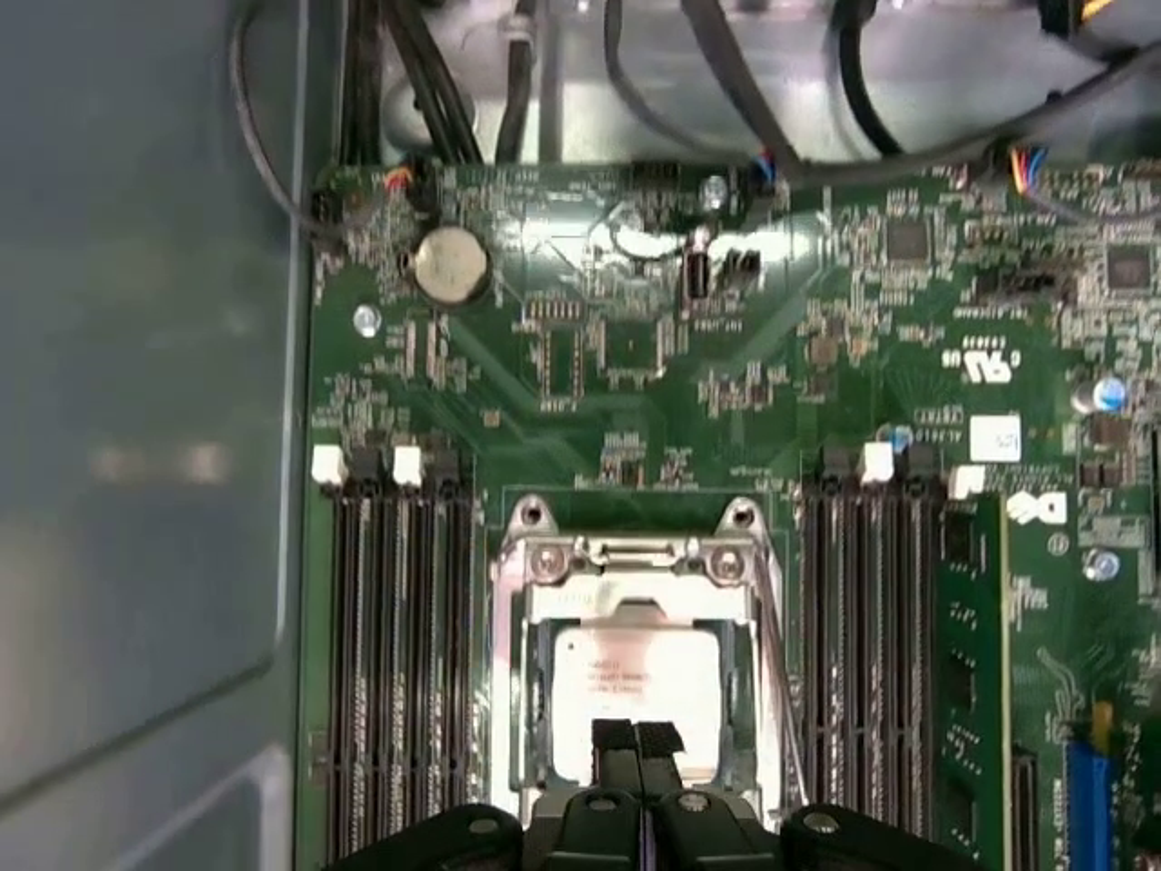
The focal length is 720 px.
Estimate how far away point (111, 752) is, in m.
0.124
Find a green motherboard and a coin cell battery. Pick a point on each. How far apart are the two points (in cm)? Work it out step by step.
Green motherboard: pixel (634, 363), depth ≈ 19.4 cm
Coin cell battery: pixel (448, 262), depth ≈ 19.1 cm
Gap across the image ≈ 5.6 cm
Depth gap = 19.4 − 19.1 = 0.3 cm
Straight-line distance = √(gap across the image² + depth gap²) = √(5.6² + 0.3²) = 5.6 cm
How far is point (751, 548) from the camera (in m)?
0.184
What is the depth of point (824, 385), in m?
0.189
